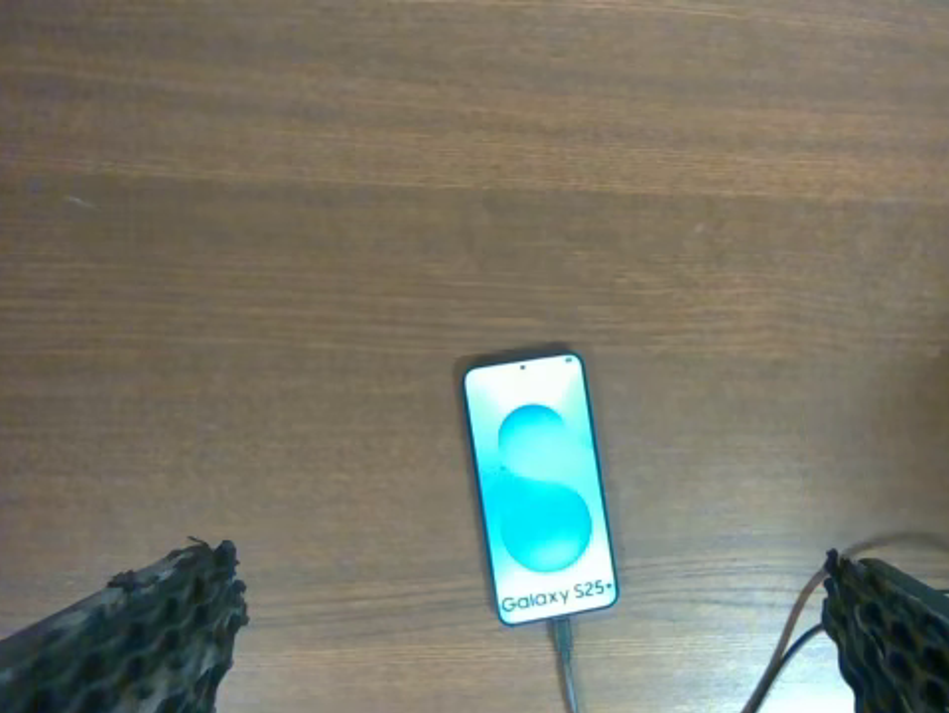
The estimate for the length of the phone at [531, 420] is 0.16 m.
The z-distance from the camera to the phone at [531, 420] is 0.39 m.
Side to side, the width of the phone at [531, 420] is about 0.08 m.
